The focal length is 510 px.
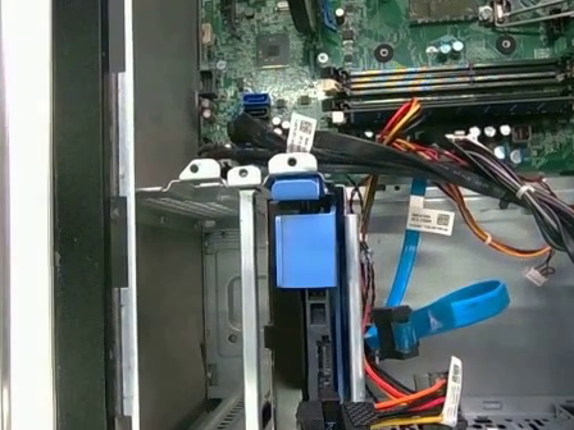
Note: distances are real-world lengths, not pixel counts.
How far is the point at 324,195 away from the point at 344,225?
0.045 ft

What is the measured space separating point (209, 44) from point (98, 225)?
0.201m

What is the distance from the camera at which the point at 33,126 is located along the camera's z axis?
0.372m

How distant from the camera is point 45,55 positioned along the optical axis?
374 mm

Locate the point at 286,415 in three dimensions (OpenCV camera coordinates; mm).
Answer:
(0, 72, 181)

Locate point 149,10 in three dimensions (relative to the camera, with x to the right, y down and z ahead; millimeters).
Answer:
(-64, -95, 241)

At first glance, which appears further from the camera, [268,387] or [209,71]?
[209,71]

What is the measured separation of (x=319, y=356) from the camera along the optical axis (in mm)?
182

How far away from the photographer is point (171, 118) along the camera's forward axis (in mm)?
263

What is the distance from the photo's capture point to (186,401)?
0.904 ft

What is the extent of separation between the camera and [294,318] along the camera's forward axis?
18.3cm

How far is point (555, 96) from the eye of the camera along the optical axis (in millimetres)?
296

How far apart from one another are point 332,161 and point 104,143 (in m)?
0.115

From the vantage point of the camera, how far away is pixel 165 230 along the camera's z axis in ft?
0.877

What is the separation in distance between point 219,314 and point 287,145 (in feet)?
0.444

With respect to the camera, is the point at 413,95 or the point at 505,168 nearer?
the point at 505,168

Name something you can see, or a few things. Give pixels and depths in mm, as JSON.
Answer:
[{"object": "case", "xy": [87, 174], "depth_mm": 175}, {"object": "disk", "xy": [306, 252], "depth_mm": 180}]

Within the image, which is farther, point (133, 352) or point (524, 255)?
point (524, 255)
